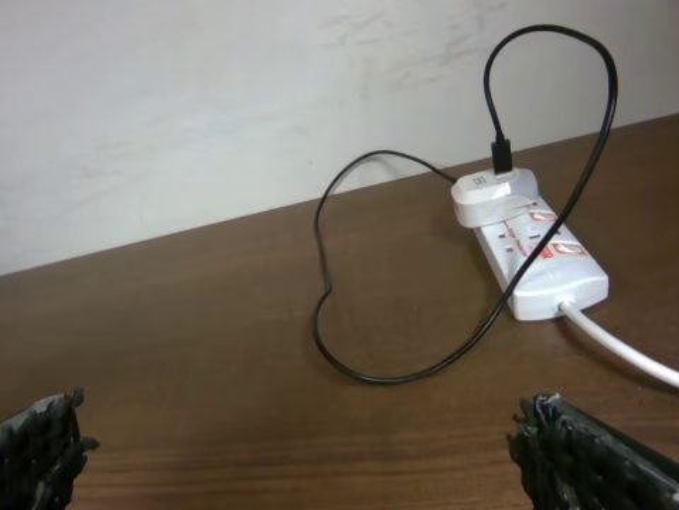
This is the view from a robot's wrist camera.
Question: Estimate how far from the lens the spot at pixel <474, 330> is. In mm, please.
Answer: 341 mm

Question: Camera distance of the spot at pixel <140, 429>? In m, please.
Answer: 0.336 m

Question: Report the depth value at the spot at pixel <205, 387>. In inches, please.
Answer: 14.1 in

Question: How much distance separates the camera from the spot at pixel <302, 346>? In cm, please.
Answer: 37.2 cm

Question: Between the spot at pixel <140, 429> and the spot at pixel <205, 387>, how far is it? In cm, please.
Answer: 5.6 cm

